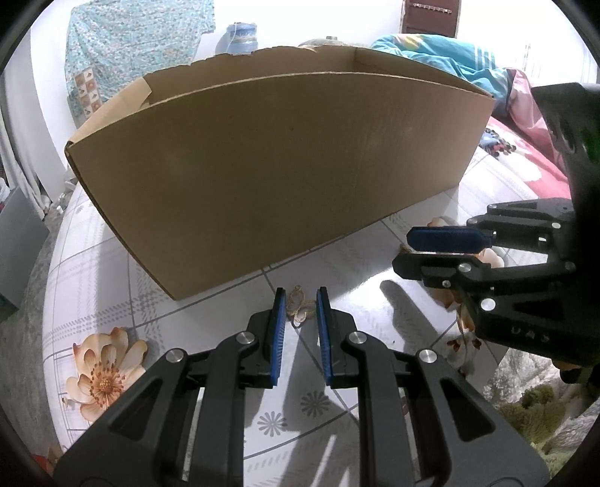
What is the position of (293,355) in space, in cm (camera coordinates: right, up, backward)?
(-0.4, -6.2, -11.2)

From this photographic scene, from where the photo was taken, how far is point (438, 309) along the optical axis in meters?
0.126

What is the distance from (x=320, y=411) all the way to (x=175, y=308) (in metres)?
0.103

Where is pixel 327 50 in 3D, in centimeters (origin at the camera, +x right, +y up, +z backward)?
(3.5, 25.4, -23.2)

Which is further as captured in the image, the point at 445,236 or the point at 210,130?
the point at 445,236

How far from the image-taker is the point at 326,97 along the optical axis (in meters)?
0.074

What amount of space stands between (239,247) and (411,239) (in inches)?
4.33

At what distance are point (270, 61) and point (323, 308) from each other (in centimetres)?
27.7

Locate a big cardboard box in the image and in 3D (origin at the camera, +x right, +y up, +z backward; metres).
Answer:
[278,184], at (-0.010, 0.024, -0.097)

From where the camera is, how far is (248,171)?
0.278 ft

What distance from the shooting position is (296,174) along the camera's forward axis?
98 millimetres

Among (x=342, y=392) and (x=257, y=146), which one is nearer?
(x=257, y=146)

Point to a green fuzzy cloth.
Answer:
(533, 412)

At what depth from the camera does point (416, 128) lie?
108mm

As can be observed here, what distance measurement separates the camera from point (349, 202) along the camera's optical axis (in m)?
0.134

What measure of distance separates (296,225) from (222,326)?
0.072m

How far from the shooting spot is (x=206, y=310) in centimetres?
12.5

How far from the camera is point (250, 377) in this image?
65 millimetres

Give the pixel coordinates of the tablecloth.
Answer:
(94, 270)
